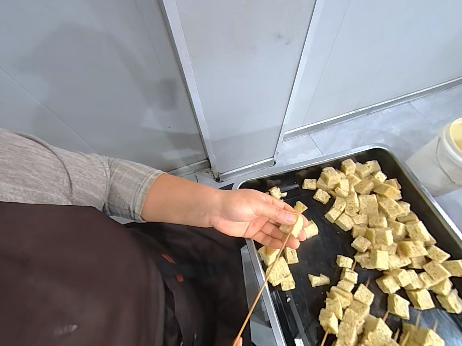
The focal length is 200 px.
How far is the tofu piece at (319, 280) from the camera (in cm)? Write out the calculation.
Endpoints: (309, 280), (329, 280)
True span ≈ 4.0 cm
Span in pixels = 329 − 309 = 20 px
Distance = focal length × true span ÷ span in pixels = 200 × 4.0 ÷ 20 = 40.0 cm
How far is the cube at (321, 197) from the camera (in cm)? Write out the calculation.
Endpoints: (315, 192), (329, 200)
True span ≈ 3.6 cm
Span in pixels = √((329 − 315)² + (200 − 192)²) = 16 px
Distance = focal length × true span ÷ span in pixels = 200 × 3.6 ÷ 16 = 45.0 cm
